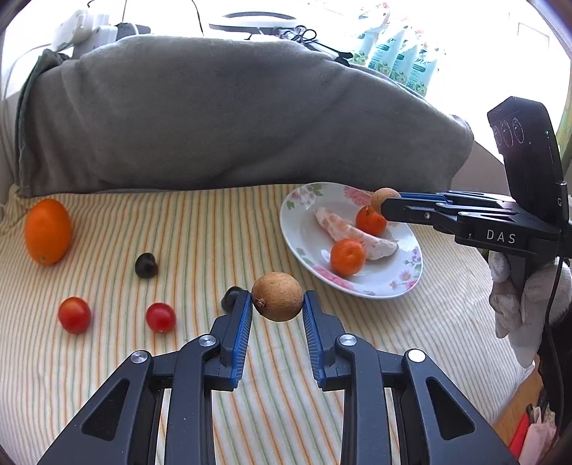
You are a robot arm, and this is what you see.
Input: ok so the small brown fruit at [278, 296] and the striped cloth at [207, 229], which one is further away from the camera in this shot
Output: striped cloth
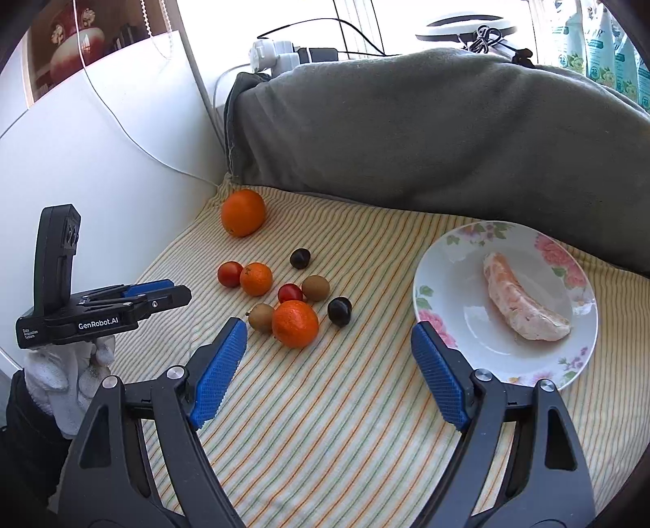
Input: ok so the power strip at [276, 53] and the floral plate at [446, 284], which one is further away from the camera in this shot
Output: power strip
